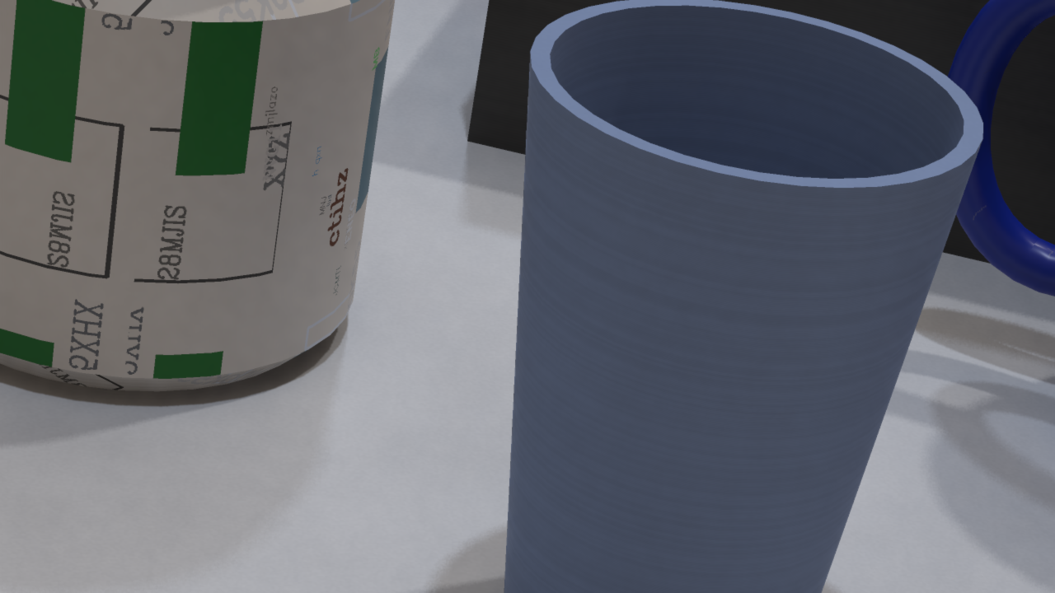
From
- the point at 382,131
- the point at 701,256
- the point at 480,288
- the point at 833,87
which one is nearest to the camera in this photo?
the point at 701,256

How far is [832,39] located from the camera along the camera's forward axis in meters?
0.509

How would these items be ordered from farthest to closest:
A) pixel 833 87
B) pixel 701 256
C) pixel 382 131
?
pixel 382 131
pixel 833 87
pixel 701 256

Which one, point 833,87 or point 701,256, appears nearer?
point 701,256

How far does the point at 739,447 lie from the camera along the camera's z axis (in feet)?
1.563

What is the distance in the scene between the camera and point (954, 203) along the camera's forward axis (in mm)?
475

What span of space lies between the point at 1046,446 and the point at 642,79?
0.143 m

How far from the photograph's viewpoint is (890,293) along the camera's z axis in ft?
1.547

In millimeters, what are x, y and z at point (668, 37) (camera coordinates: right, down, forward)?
(23, -42, 510)

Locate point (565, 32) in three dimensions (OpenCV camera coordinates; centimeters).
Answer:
(0.6, -4.1, 49.2)

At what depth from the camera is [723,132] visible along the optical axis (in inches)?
20.40

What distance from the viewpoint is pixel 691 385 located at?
471 millimetres

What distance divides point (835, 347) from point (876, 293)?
0.010 meters

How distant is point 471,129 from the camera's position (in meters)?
0.697

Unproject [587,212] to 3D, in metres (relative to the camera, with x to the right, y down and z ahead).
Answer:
(0.009, -0.012, 0.467)

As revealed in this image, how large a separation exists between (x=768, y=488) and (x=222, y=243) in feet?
0.413

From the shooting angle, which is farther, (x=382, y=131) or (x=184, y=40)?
(x=382, y=131)

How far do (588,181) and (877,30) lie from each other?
215mm

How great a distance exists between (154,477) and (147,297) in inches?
1.30

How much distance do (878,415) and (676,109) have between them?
6.2 cm

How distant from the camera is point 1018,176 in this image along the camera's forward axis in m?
0.672

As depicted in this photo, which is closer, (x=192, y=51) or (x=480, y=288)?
(x=192, y=51)

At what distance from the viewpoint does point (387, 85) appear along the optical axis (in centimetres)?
72.0
